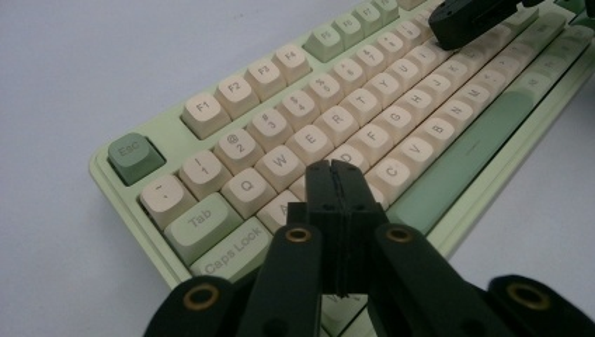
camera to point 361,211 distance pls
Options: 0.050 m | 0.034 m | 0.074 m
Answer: 0.074 m
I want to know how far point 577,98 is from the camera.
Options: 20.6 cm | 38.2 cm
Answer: 20.6 cm
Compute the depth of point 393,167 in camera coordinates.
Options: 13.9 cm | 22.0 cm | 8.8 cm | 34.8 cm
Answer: 13.9 cm
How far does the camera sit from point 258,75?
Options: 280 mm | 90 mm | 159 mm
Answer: 159 mm
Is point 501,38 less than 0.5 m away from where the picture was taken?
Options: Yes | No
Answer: Yes
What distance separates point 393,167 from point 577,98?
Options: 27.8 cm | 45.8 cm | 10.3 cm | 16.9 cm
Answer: 16.9 cm
